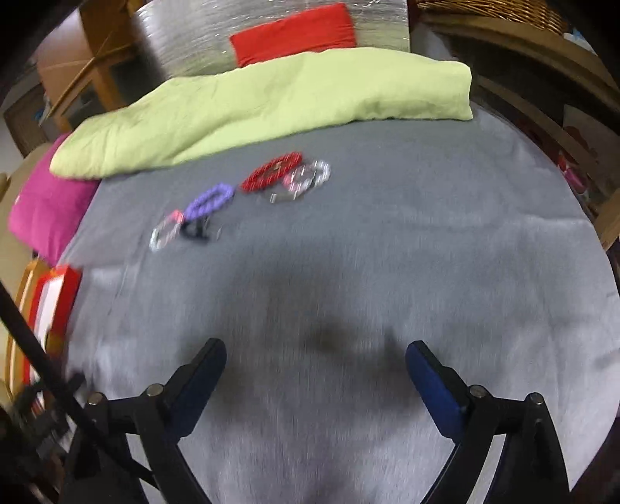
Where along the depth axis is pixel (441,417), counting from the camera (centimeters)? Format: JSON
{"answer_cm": 7.0}
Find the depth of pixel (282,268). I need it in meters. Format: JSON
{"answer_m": 0.182}
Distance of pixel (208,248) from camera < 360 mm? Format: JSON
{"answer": true}
